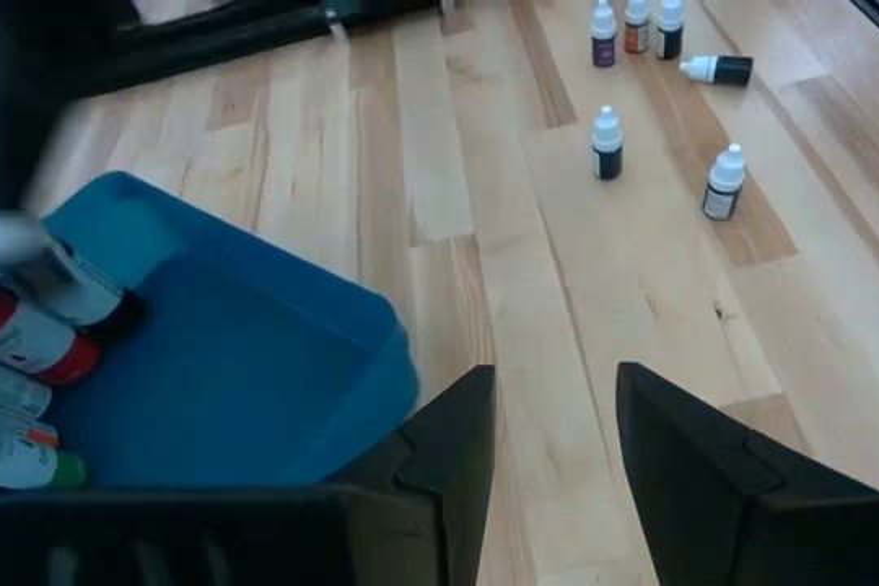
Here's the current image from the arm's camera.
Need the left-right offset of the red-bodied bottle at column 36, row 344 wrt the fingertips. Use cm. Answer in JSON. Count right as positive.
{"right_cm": -27.9}
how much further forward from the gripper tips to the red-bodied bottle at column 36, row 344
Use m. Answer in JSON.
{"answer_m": 0.171}
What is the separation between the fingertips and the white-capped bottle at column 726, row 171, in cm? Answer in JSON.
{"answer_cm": 22.4}
